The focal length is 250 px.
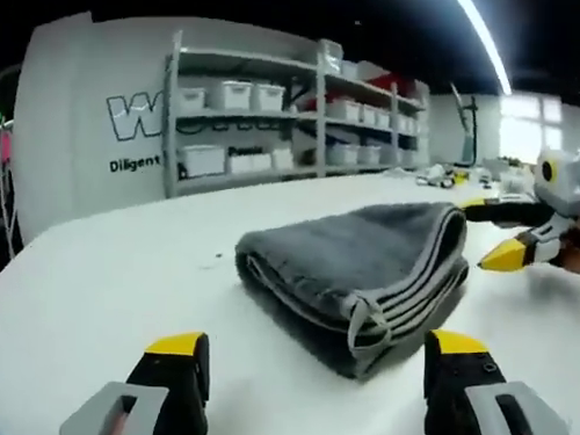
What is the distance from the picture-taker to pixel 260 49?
2472mm

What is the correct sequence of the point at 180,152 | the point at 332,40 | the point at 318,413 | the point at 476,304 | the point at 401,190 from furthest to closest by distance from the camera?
the point at 332,40 > the point at 180,152 > the point at 401,190 > the point at 476,304 > the point at 318,413

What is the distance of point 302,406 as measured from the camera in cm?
11.0

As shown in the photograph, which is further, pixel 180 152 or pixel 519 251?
pixel 180 152

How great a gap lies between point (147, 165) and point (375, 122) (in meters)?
2.767

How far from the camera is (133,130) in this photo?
1.903m

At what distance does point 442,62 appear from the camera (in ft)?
10.497

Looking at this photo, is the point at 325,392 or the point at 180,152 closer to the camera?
the point at 325,392

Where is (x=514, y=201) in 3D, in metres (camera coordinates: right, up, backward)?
(0.276, 0.024, -0.211)

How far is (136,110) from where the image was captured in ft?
6.118

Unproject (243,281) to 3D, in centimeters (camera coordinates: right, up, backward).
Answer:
(-4.9, -6.5, -24.5)

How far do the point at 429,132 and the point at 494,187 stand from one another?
14.756 feet

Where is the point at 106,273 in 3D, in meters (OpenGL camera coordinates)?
(-0.257, -0.072, -0.265)

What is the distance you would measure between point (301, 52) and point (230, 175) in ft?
6.834

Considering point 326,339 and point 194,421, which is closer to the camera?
point 194,421

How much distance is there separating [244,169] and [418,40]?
10.758ft

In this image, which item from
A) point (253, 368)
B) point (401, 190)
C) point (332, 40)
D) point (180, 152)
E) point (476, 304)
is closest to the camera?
point (253, 368)

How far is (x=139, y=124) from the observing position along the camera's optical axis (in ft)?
6.319

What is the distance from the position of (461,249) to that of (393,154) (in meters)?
3.508

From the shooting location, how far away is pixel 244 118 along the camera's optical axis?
2.545 m

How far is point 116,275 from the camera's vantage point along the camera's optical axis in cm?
26.1

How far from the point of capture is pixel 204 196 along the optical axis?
803mm

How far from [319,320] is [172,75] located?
1979 millimetres
